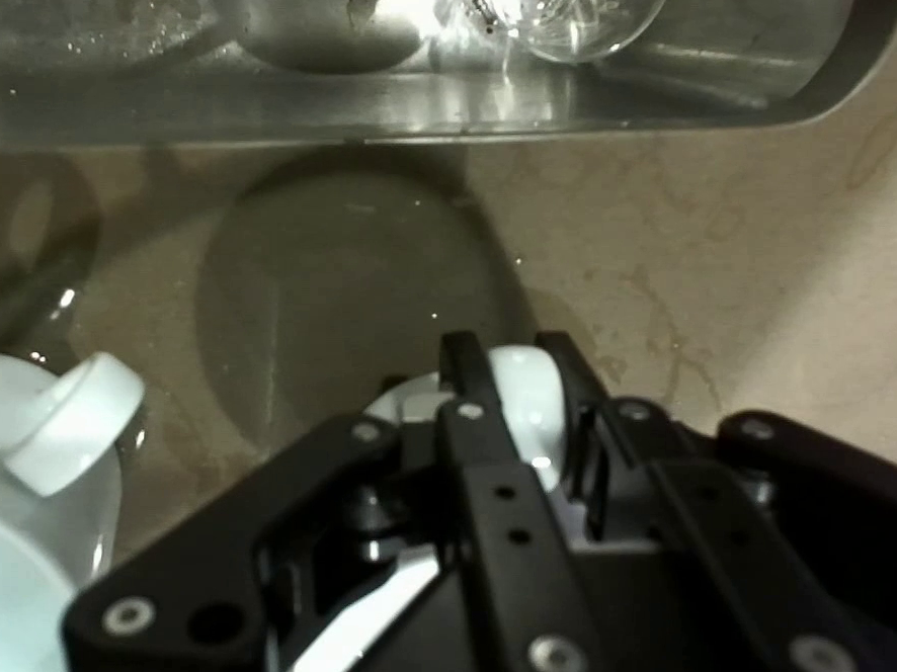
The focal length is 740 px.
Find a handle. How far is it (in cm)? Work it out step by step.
Pixel: (88, 404)
Opposite edges: (26, 484), (120, 362)
Apparent size = sqrt((120 - 26)^2 + (484 - 362)^2) = 154 px
Actual size: about 3.1 cm
Depth = focal length * actual size / apparent size = 740 * 3.1 / 154 = 14.9 cm
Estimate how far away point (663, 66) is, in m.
0.299
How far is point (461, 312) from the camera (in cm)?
21.7
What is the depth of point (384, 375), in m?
0.222
